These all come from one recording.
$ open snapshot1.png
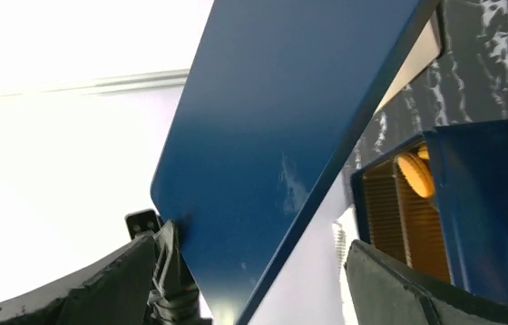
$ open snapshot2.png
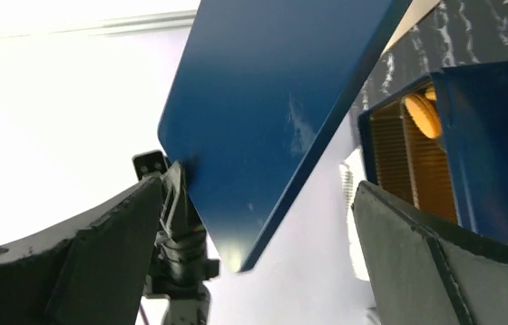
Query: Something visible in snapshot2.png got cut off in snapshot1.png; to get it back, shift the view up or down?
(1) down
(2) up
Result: 1
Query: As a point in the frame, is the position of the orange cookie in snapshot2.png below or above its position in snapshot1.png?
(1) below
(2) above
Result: 2
